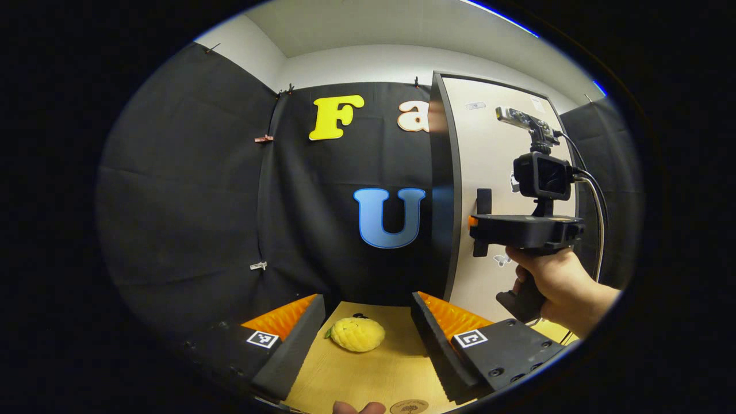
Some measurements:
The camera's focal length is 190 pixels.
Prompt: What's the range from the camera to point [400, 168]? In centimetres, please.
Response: 78.2 centimetres

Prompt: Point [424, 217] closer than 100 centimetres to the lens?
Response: yes

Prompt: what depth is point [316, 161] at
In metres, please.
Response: 0.826 metres

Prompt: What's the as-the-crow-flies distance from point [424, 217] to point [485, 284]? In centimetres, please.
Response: 47.3 centimetres

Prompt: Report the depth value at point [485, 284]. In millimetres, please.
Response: 310 millimetres

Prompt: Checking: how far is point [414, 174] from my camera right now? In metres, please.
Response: 0.774 metres

